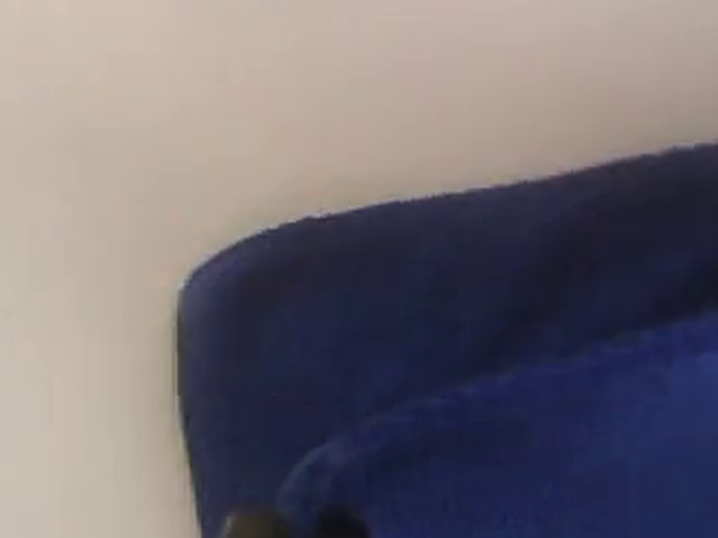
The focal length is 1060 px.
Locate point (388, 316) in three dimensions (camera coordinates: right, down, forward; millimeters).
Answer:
(6, 9, 210)

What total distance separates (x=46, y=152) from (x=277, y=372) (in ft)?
0.251

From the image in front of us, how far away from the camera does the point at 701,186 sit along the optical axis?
0.202m

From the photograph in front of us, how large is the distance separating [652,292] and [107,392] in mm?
116

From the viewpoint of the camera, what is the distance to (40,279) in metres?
0.237

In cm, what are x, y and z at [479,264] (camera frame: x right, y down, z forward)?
(2.3, -0.1, 20.8)

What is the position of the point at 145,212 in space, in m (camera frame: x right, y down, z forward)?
(-0.047, -0.012, 0.231)

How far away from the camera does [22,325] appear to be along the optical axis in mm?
237

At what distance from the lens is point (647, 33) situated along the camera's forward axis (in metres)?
0.208

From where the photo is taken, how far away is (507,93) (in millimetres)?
213

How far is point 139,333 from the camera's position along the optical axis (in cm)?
23.0

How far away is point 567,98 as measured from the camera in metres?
0.210

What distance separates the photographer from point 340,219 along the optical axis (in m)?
0.218

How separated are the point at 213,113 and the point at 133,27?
28 mm

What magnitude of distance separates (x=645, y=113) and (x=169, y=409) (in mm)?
113

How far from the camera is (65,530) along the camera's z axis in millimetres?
231

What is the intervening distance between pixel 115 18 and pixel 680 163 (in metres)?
0.123
